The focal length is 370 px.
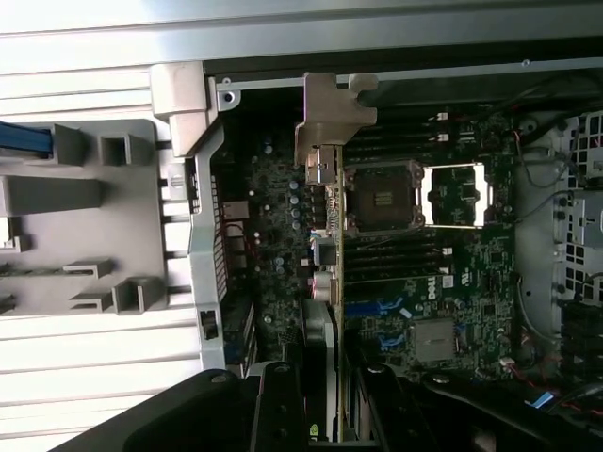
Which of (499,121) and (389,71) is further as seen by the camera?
(499,121)

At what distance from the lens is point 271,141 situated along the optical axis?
377mm

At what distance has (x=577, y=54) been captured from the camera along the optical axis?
231 mm

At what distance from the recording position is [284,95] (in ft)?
0.84

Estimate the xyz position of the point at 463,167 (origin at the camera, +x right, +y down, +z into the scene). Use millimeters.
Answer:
(170, -66, 386)

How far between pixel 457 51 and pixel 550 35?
0.810 feet

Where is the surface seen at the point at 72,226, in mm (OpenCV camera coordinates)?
(-247, -5, 398)

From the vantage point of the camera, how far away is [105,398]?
1.397 feet

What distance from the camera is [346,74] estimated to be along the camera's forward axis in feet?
0.75

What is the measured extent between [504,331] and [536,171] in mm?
181

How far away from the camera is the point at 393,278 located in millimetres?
393

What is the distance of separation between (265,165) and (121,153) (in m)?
0.14

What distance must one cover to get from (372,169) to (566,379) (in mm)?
285

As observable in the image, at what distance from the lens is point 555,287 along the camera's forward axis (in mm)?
425

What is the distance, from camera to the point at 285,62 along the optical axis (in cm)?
22.6

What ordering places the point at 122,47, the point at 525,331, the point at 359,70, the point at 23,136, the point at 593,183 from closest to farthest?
the point at 359,70, the point at 23,136, the point at 593,183, the point at 122,47, the point at 525,331

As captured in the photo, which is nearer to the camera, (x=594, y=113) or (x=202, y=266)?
(x=202, y=266)

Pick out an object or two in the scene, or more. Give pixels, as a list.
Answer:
- gpu [334, 235]
